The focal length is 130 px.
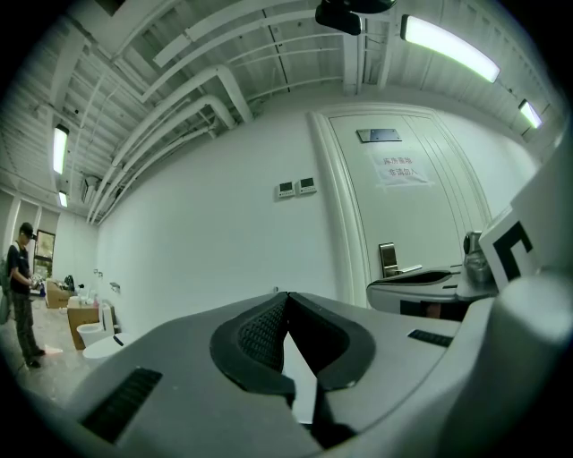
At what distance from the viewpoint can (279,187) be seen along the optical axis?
75.0 cm

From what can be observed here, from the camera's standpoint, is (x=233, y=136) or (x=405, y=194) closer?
(x=405, y=194)

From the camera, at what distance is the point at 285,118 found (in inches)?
35.95

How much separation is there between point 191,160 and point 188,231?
2.442ft

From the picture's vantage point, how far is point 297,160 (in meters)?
0.78

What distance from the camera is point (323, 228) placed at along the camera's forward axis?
2.143ft

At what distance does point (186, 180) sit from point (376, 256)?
1505mm

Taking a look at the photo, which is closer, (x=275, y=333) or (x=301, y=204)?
(x=275, y=333)

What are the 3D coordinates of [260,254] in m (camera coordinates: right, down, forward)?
(-0.131, 0.139, 0.696)

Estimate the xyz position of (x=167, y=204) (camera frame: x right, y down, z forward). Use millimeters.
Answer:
(-1103, -222, 1019)

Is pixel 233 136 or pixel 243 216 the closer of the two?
pixel 243 216

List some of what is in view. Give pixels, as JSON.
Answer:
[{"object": "person", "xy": [20, 294]}]

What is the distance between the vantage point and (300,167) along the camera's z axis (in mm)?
764

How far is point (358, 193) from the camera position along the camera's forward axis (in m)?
0.66

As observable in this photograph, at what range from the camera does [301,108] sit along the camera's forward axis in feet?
2.98

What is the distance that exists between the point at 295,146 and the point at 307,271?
2.544ft

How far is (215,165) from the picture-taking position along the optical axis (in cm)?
95.6

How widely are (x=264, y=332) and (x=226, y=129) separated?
1.52m
